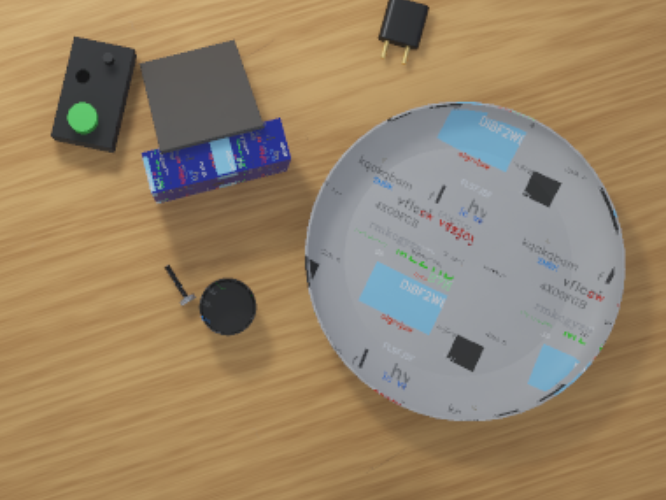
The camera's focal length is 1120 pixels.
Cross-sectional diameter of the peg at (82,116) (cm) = 2.5
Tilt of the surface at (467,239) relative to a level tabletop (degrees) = 0
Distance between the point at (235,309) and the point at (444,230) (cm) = 19.2
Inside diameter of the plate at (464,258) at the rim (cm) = 26.3
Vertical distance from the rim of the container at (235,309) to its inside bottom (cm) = 2.5
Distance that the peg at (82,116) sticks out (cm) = 1.3
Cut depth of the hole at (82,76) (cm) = 1.6
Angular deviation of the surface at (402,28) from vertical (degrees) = 90
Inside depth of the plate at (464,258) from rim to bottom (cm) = 2.8
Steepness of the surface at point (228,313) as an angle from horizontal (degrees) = 0
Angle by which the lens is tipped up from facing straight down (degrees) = 7
